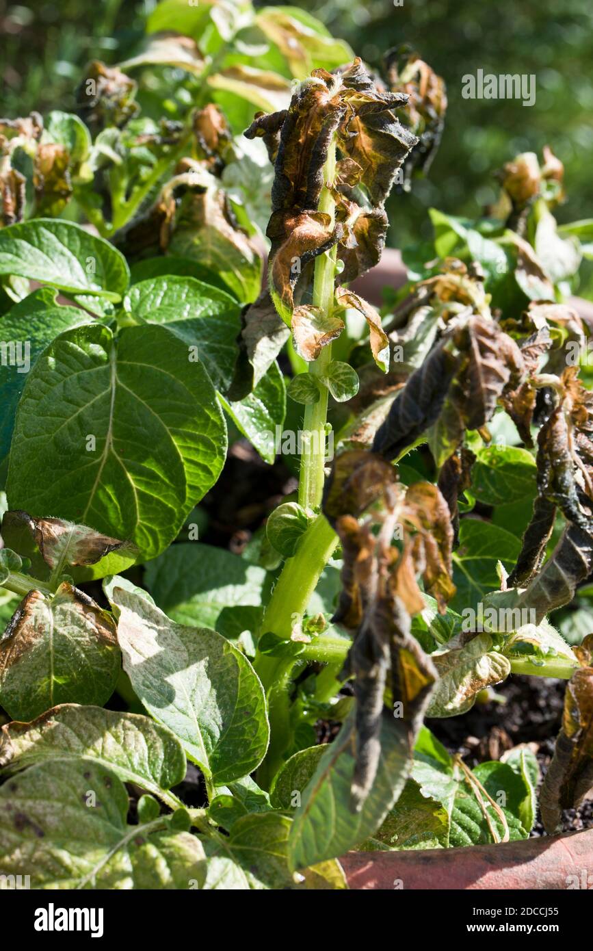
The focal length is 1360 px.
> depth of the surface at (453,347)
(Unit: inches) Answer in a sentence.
Along the camera's viewing axis, the surface at (453,347) is 14.5in out.
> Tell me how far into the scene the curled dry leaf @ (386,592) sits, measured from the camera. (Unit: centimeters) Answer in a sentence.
The distance from the camera to the curled dry leaf @ (386,592) is 34.8cm.
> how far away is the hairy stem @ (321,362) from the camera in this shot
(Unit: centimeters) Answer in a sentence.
From the viewpoint of this photo, the hairy stem @ (321,362) is 42.1cm away.
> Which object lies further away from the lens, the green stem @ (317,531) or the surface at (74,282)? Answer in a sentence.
Between the green stem @ (317,531) and the surface at (74,282), the one lying at greater depth is the surface at (74,282).
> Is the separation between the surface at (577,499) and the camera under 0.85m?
yes
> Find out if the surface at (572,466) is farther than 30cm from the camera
yes
